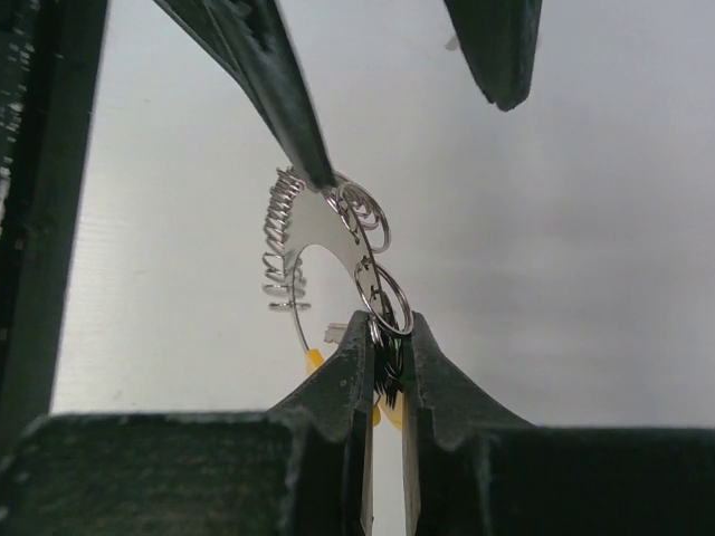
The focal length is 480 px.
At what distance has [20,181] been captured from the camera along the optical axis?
317 mm

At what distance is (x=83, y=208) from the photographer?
317 mm

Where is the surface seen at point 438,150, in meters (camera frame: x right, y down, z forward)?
(0.063, -0.091, 0.367)

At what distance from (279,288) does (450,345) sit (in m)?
0.125

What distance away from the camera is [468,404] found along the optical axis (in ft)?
0.257

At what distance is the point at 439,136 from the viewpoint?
370 mm

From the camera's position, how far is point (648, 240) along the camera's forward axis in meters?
0.383

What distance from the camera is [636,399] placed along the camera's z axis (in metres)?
0.352

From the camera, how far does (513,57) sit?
9.8 cm

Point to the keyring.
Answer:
(280, 240)

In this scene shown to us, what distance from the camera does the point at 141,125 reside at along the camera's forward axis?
333 mm

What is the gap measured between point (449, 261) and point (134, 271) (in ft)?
0.692

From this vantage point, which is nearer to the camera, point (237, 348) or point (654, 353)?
point (237, 348)

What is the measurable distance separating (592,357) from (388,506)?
1.005 ft

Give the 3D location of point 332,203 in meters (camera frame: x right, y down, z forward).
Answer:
(-0.007, -0.019, 0.145)

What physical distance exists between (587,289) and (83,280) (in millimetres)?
353

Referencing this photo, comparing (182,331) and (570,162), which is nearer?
(182,331)

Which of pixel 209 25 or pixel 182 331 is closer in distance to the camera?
pixel 209 25
